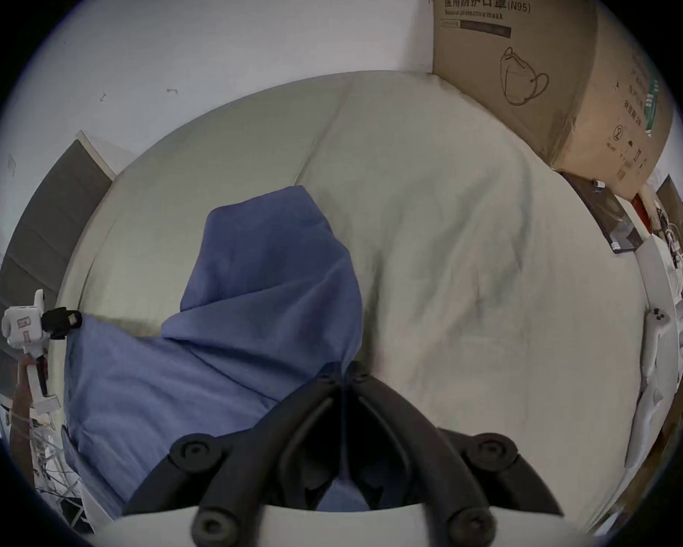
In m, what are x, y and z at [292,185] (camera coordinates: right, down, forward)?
(-0.051, -0.093, 0.208)

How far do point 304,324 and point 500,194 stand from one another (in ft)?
0.759

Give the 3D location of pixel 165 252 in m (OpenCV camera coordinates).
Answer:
(-0.210, -0.026, 0.197)

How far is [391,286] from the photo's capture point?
14.6cm

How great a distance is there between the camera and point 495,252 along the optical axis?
0.147 m

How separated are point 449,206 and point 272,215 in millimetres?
163

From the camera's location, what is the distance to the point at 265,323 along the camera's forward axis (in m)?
0.143

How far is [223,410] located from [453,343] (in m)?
0.172

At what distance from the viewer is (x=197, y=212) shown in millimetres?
218

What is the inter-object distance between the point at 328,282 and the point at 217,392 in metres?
0.121

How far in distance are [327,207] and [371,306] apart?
0.329ft

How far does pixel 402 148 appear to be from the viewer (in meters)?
0.221

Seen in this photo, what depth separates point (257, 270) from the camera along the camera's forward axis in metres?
0.168

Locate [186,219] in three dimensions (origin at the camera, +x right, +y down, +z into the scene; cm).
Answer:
(-19.5, -6.9, 21.6)

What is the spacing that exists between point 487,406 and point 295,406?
12.4 cm

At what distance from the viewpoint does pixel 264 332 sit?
14.0 centimetres

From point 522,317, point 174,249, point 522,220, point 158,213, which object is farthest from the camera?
point 158,213

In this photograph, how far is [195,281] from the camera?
0.165m

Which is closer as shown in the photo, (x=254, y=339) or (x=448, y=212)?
(x=254, y=339)

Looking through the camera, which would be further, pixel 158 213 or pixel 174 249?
pixel 158 213

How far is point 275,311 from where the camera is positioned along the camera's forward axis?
0.481 ft

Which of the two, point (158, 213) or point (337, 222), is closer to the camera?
point (337, 222)

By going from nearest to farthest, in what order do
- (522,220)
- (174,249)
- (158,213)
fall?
(522,220)
(174,249)
(158,213)
